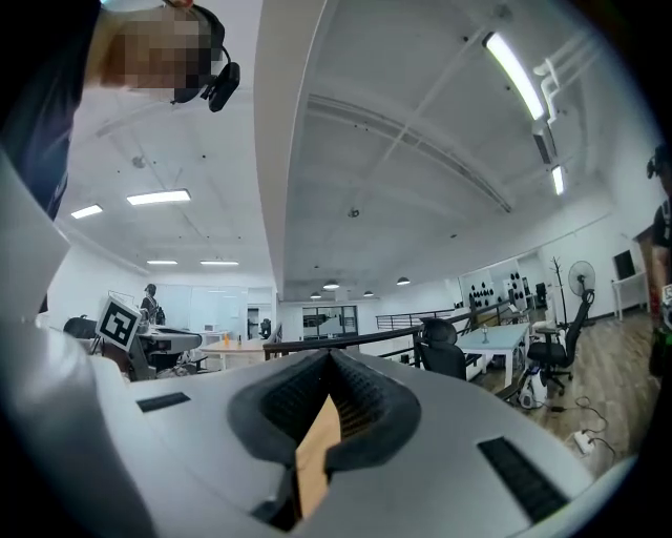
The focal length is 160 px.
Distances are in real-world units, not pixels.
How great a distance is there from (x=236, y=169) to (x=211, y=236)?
2847mm

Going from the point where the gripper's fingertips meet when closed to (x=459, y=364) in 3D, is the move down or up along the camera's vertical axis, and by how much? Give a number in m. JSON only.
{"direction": "down", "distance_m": 0.410}

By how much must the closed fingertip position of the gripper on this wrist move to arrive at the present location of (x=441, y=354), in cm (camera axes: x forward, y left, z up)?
(62.2, -62.0, -41.0)

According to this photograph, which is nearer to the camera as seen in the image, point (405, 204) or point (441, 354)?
point (441, 354)

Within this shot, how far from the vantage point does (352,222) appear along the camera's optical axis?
3995mm

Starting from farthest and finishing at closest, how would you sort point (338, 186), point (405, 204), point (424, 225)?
point (424, 225) → point (405, 204) → point (338, 186)

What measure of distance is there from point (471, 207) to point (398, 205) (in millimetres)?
2227

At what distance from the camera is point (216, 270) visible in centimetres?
496.6

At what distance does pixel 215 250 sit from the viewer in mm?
4771

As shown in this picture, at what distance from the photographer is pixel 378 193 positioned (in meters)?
3.047

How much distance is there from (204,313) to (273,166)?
555.2 centimetres

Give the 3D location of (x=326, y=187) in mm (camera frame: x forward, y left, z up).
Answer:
(2851, 114, 1623)

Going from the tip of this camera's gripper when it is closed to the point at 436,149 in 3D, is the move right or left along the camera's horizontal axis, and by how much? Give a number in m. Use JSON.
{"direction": "right", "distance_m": 1.605}

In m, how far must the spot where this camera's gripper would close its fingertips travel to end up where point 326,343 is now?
1.340

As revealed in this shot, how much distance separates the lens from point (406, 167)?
2.382 m

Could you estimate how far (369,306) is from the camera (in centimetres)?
725.9

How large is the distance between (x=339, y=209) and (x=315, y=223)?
765mm

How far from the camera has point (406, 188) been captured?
288.3 centimetres

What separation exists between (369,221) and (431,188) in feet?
5.506

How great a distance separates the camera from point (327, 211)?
3.542 meters

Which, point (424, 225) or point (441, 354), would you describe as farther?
point (424, 225)

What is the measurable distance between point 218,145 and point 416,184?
3.546 meters

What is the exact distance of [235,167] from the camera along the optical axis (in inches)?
85.49

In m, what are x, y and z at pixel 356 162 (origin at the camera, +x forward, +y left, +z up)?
(2.328, -0.408, 1.823)

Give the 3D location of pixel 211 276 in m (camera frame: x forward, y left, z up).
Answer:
(4.845, 4.246, -0.176)

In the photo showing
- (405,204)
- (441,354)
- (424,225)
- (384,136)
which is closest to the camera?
(441,354)

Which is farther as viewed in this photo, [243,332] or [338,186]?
[243,332]
